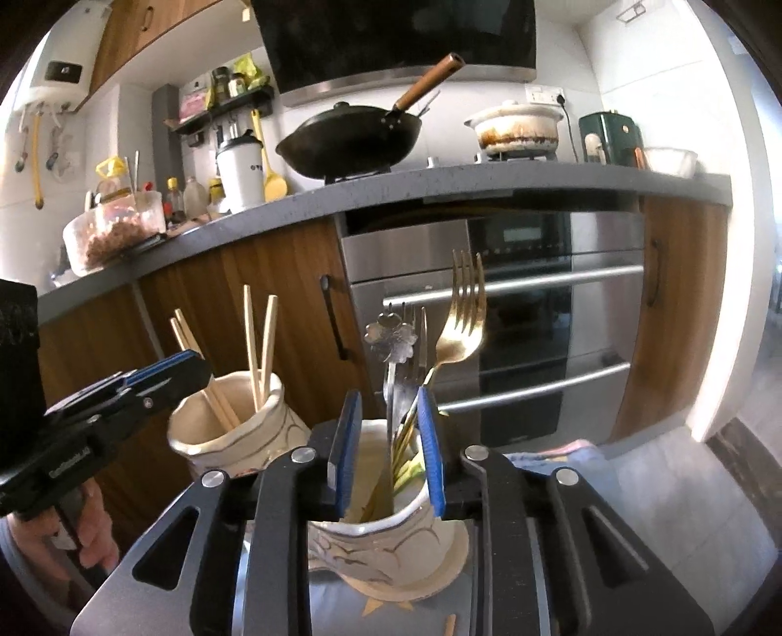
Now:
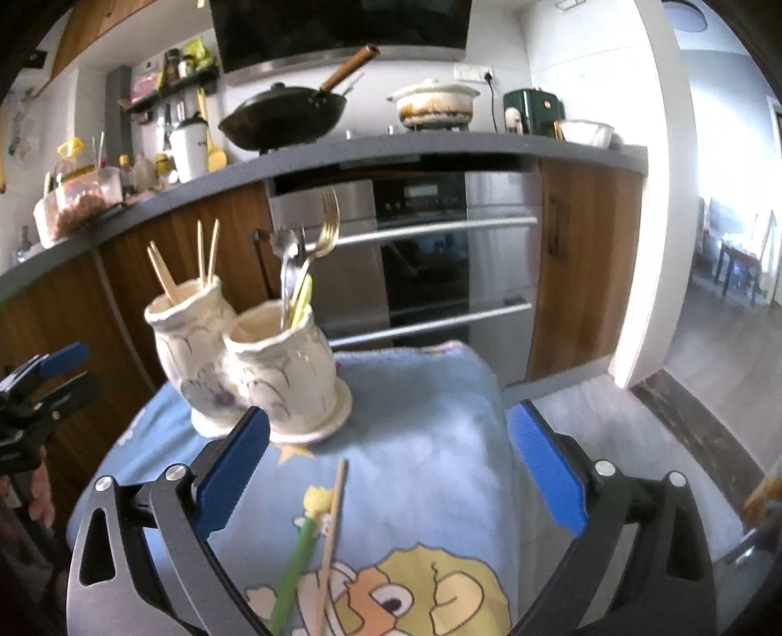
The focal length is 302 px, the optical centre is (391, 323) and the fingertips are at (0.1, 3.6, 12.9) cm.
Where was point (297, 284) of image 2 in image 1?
[411, 408]
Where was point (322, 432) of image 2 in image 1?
[429, 590]
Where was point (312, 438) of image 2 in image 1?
[414, 597]
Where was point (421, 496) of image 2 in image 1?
out of view
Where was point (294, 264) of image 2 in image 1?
[405, 380]
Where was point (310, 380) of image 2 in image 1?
[427, 549]
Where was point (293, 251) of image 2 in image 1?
[405, 355]
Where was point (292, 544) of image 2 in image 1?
out of view
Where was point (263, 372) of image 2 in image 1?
[362, 553]
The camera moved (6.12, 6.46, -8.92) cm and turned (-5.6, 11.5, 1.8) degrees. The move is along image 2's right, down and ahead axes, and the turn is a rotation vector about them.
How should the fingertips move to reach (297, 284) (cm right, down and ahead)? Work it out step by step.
Same point in image 1: (411, 408)
Lens distortion: small
Without the rotation = (411, 408) rotated by (5.6, -11.5, -1.8) degrees = (352, 378)
Parallax in y = 378 - 284 = 94 px
Pixels from centre = 378 - 323 = 55 px
Depth = (focal length × move down - pixels from centre × move ahead) / parallax = (302 × 6.46 - 55 × (-8.92)) / 94 = (1950.92 - (-490.6)) / 94 = 2441.52 / 94 = 26.0 cm
Right of the camera ≈ -8.4 cm
Down from the camera ≈ -3.5 cm
From the fingertips = (right, down, depth) - fingertips = (-8.4, -3.5, 26.0) - (0.1, 3.6, 12.9) = (-8.5, -7.1, 13.1) cm
If I closed now, would that point be between the fingertips? no
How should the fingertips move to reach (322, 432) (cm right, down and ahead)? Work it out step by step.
Same point in image 1: (429, 590)
Lens distortion: too large to triangulate
Depth ≈ 24.8 cm
Right of the camera ≈ -6.0 cm
Down from the camera ≈ 9.6 cm
From the fingertips = (right, down, depth) - fingertips = (-6.0, 9.6, 24.8) - (0.1, 3.6, 12.9) = (-6.1, 6.0, 11.9) cm
If I closed now, would that point be between the fingertips? no
